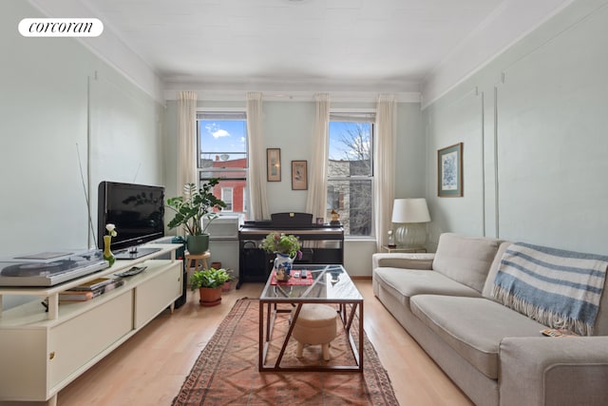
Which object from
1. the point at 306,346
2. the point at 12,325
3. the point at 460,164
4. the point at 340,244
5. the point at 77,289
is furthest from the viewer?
the point at 340,244

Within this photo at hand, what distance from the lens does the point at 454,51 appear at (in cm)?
375

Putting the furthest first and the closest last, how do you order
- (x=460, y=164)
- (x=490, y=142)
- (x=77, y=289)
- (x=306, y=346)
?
(x=460, y=164) → (x=490, y=142) → (x=306, y=346) → (x=77, y=289)

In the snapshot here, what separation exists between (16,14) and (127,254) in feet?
6.26

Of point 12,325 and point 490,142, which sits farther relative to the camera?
point 490,142

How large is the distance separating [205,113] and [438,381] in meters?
4.40

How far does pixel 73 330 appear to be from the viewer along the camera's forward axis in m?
1.84

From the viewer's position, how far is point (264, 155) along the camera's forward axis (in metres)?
4.70

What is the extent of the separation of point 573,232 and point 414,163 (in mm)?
2763

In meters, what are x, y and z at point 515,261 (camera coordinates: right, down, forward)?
(1.59, 0.44, 2.35)

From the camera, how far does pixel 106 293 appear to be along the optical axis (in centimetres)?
225

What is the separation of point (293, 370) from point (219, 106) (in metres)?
3.82

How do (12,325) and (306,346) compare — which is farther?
(306,346)

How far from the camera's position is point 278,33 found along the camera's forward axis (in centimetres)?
332

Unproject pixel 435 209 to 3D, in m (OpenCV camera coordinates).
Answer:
(1.82, 0.09, 4.33)

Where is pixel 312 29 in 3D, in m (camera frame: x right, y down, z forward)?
(0.08, -1.80, 3.23)

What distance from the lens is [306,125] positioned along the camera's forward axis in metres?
4.75

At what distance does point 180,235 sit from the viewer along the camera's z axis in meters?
4.56

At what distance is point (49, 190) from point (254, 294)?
2456 mm

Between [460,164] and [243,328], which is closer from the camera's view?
[243,328]

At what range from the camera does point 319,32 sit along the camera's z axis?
3.31 m

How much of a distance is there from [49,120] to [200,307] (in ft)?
7.48

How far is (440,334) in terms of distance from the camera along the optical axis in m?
2.06
